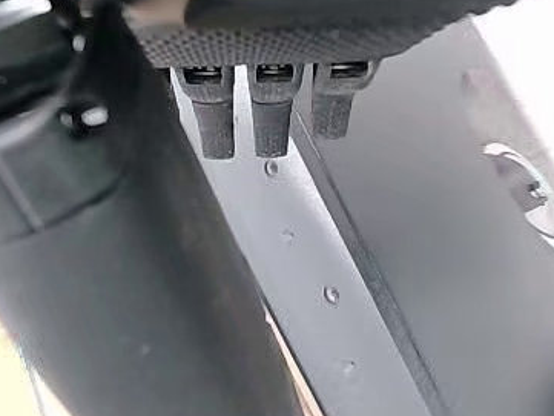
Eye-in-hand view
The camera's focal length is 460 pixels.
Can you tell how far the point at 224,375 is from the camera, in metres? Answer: It's roughly 0.086 metres from the lens.
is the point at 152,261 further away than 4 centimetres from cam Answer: yes
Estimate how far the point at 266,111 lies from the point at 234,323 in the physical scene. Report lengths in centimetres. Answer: About 8.4 centimetres.
